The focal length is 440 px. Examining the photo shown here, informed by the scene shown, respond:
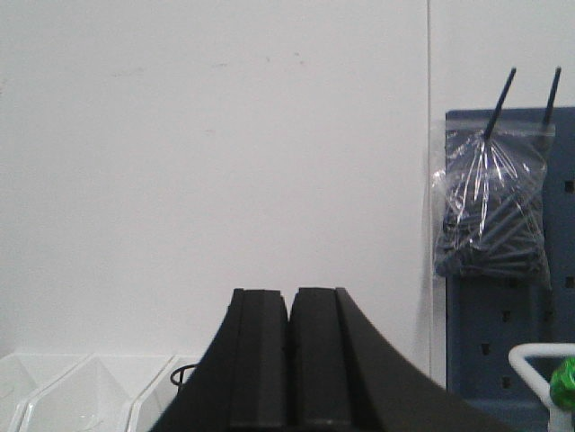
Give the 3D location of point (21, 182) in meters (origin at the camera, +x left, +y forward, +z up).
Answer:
(0.509, 0.856, 0.038)

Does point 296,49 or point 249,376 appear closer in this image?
point 249,376

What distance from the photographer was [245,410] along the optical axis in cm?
7.0

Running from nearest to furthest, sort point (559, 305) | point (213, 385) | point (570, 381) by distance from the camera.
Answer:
point (213, 385) < point (570, 381) < point (559, 305)

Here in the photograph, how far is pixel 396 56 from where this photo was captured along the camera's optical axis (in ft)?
2.651

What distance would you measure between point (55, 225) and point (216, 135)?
1.159 ft

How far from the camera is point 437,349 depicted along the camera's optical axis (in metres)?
0.805

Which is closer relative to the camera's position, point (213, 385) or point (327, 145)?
point (213, 385)

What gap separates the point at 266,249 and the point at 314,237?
94 millimetres

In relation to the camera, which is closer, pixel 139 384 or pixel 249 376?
pixel 249 376

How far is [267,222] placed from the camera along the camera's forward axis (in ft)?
2.727

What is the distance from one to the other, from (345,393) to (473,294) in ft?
2.535

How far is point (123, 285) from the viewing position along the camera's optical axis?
2.790ft

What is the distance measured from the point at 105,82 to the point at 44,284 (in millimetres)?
403

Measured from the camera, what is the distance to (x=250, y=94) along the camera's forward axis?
0.826 metres

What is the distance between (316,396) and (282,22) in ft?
2.709

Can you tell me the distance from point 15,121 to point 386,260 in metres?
0.747

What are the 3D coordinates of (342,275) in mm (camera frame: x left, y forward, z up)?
(-102, 824, -137)

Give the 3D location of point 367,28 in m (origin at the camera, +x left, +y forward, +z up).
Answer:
(-0.145, 0.810, 0.315)

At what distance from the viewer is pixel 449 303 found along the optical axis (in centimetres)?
78.7

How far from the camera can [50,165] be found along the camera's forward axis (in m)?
0.851

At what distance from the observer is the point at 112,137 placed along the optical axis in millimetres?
842

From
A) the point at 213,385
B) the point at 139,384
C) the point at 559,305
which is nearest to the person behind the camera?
the point at 213,385
